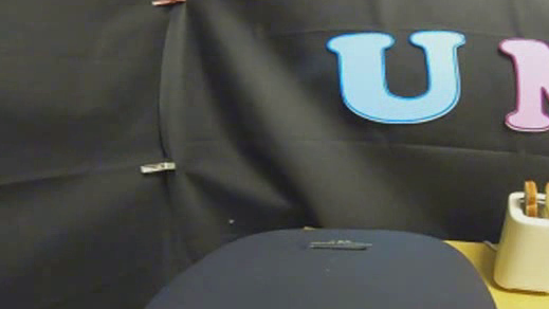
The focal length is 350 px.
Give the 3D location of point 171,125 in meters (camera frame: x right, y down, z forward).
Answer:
(-0.339, -0.116, 1.079)

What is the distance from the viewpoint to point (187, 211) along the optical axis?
1.119 m

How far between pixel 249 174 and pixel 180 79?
421 mm

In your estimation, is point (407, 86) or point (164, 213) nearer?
point (407, 86)

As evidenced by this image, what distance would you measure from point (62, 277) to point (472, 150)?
1.181 m

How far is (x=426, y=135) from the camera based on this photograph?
2.472ft

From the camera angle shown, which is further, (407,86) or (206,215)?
(206,215)

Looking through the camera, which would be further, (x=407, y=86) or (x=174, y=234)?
(x=174, y=234)

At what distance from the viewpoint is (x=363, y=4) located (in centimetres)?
77.9

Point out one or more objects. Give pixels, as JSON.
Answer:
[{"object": "lid", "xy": [322, 295]}]

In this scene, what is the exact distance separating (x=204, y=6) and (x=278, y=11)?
275 millimetres

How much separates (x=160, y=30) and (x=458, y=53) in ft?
3.031

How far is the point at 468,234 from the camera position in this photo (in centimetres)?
72.8

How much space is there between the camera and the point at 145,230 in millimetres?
1044

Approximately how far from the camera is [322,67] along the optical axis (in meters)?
0.855

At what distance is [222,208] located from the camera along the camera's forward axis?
1084 mm

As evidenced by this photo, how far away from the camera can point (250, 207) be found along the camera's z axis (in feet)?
3.441

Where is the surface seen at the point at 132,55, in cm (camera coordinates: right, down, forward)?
(-46.0, -37.2, 98.4)
